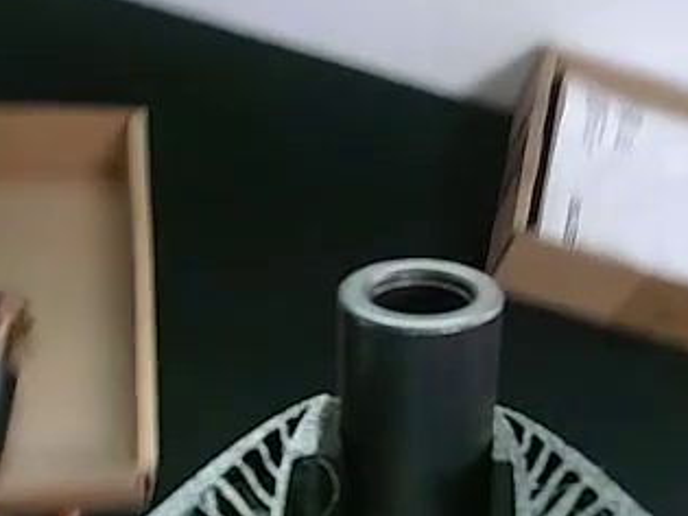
Of the upright dark sleeve @ 416,342 and pixel 588,278, the one in front from the camera's view is the upright dark sleeve @ 416,342.
The range from the camera to pixel 295,274 is 0.45 m.
From the viewpoint of this photo, pixel 42,359 is 0.40 m away.
From where the picture was taken, pixel 612,228 is about 0.44 m away.
The distance from the camera to pixel 129,239 comes out to 0.44 m.
The estimated depth of pixel 53,333 from the camera is 0.41 m.
The scene depth at pixel 7,458 is 0.38 m.
The upright dark sleeve @ 416,342 and pixel 295,274 are 0.33 m apart.
